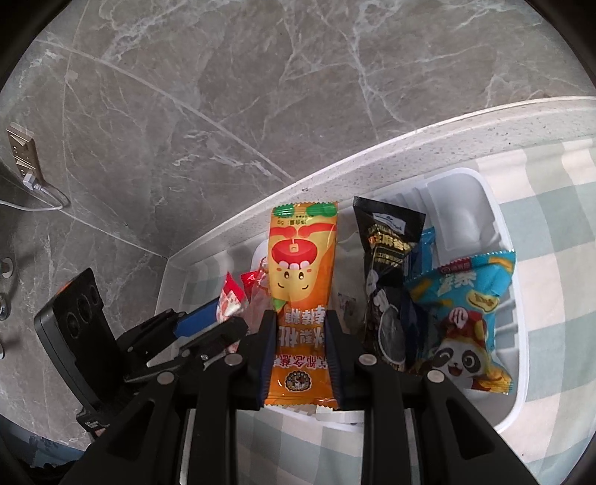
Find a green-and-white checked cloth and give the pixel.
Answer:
[559, 231]

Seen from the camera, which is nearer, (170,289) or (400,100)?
(400,100)

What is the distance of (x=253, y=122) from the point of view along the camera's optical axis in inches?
6.67

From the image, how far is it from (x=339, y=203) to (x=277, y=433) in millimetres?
271

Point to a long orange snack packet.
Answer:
(303, 272)

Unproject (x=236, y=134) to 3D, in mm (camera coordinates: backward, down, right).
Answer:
(-183, -113, -58)

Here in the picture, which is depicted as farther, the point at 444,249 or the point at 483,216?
the point at 444,249

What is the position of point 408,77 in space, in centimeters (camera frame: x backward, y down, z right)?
(-11.0, -12.8, 7.8)

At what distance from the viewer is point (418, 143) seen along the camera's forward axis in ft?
0.50

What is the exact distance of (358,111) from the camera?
149 mm

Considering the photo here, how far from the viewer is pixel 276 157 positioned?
20.9 cm

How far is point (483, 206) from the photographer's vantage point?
0.13 metres

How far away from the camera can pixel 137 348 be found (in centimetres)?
15.7

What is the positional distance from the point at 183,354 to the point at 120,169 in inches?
10.21

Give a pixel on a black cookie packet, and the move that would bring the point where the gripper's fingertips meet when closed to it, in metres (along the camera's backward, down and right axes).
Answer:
(387,269), offset (-0.002, -0.029, 0.053)

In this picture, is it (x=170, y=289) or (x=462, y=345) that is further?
(x=170, y=289)

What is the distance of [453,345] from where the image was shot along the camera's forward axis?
0.10 m

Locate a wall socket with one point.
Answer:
(22, 157)

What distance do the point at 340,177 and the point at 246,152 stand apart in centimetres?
9.6

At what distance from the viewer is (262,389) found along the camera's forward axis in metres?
0.07

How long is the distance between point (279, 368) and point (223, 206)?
24.7 cm

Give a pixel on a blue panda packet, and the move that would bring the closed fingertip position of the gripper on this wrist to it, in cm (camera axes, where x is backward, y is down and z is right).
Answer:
(466, 317), offset (3.5, -0.4, 8.8)
